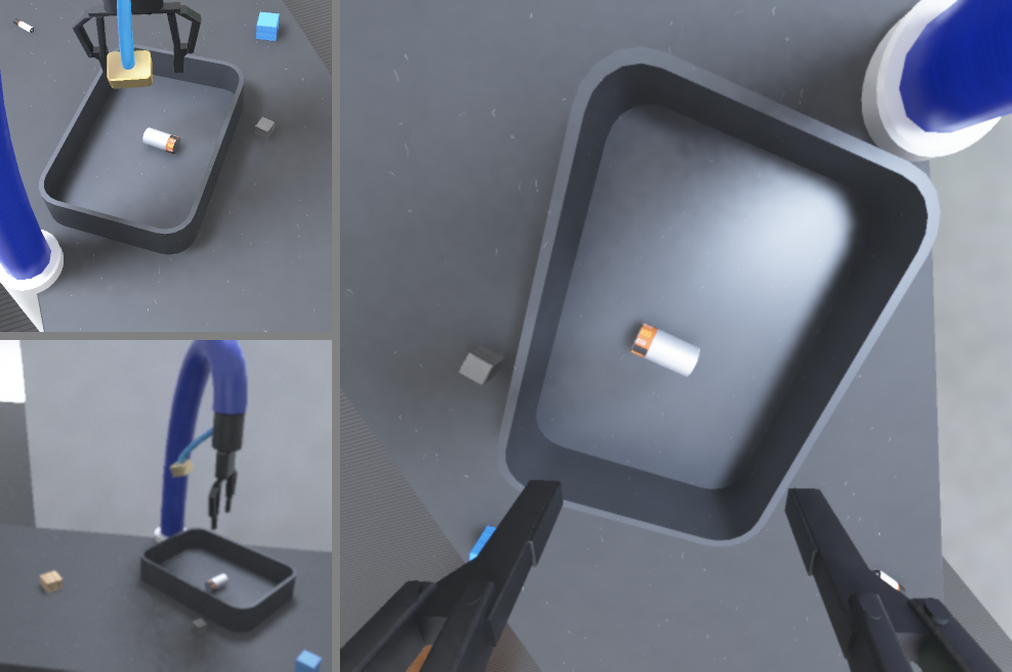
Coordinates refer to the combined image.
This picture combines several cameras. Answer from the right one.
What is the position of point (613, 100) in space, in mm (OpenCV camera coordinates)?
(-38, -141, 189)

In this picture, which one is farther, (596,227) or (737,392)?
(737,392)

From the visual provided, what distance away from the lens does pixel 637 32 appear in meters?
0.203

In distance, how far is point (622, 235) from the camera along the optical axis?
0.241 metres

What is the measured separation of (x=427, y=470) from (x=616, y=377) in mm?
221

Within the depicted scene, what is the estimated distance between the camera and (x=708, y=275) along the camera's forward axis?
0.250 m

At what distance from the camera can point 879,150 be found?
0.569ft

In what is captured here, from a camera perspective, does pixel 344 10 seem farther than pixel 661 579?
No

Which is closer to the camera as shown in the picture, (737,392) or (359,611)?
(737,392)

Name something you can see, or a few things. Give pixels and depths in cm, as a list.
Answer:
- bin [713, 269]: 24.9 cm
- block [481, 363]: 25.5 cm
- battery [665, 349]: 24.3 cm

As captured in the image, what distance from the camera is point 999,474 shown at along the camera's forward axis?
640 mm

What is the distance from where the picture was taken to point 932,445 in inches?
12.05

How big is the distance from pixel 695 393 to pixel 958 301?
0.647 metres

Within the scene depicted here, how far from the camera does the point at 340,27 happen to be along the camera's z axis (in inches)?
7.98

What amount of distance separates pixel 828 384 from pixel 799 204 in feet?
0.440

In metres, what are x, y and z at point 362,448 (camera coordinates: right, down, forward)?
(-1.098, 0.393, 1.107)

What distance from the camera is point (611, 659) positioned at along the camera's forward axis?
0.413m

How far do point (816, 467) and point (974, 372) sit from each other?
559mm
